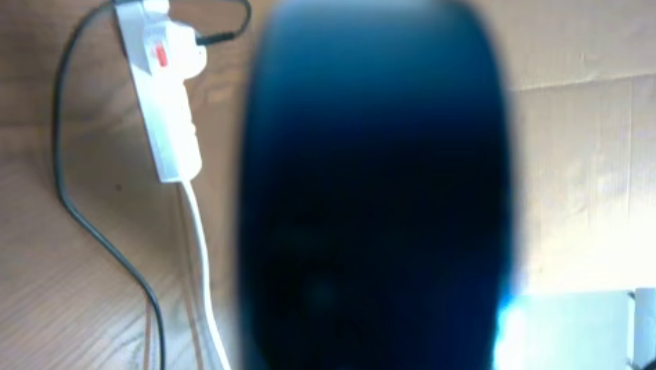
### What's the range from the camera to the point at [555, 239]?
87.1 centimeters

### How far back from the lens is the point at [201, 233]?
51.2 centimeters

### Estimate the camera's range to the point at [627, 259].
86.1 centimeters

### Say how far the point at [50, 58] is from the point at [633, 187].
93.3 centimeters

### Work out how far the point at [164, 327] is from the camera's viewpoint.
44.3 centimeters

